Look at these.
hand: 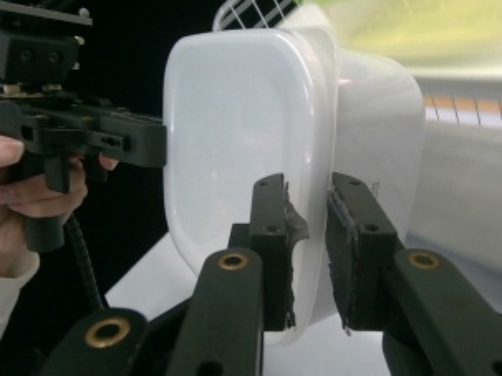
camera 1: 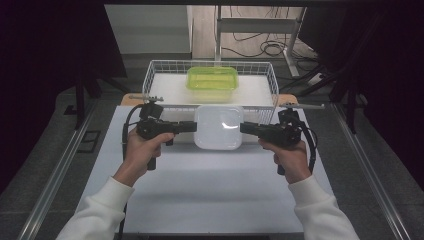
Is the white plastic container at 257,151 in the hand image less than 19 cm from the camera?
yep
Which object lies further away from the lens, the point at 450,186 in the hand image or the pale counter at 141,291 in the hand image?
the pale counter at 141,291 in the hand image
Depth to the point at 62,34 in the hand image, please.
24.7 cm
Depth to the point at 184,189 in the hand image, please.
20.4 cm
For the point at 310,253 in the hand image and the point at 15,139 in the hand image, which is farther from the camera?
the point at 15,139 in the hand image
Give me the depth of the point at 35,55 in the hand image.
23.5 cm
